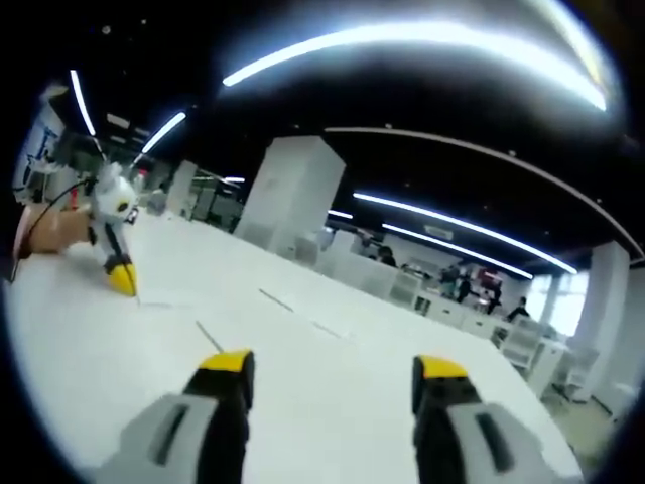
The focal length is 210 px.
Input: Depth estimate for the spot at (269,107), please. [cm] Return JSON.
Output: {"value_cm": 250.0}
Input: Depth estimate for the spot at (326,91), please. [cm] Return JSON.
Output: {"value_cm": 208.4}
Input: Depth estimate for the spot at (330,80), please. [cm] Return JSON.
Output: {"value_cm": 189.1}
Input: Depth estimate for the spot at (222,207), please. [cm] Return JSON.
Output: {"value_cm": 393.9}
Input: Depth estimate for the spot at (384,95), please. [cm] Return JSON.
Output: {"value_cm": 194.5}
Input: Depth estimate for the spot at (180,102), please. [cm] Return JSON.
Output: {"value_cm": 222.0}
